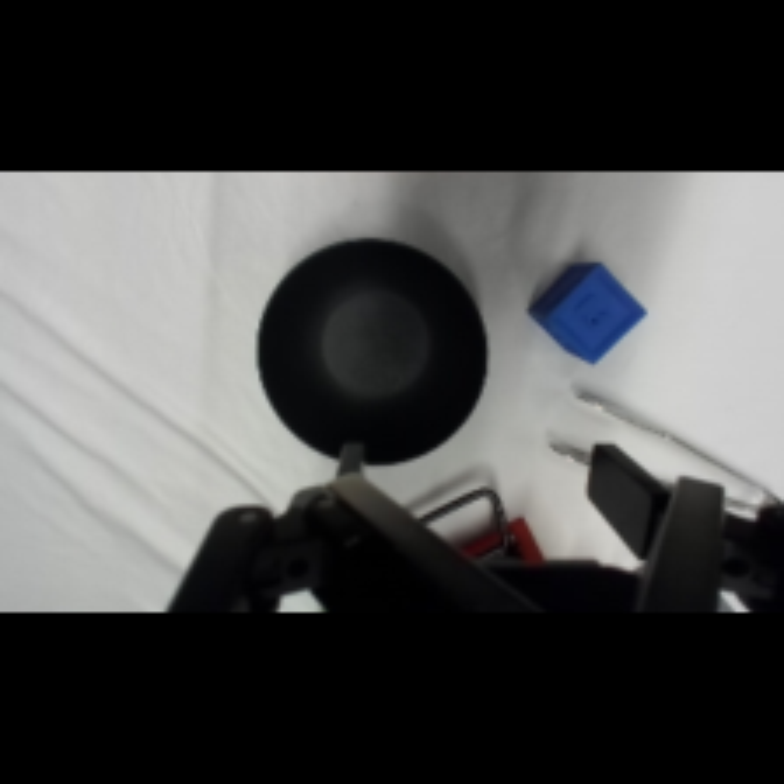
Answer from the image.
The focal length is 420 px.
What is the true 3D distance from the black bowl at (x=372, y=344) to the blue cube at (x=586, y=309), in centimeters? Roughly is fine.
Best guess: 18 cm.
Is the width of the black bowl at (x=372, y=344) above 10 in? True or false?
false
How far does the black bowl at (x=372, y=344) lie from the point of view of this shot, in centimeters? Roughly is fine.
Close to 38 cm.
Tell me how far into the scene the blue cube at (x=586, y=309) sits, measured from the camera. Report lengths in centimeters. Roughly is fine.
It's 33 cm away.
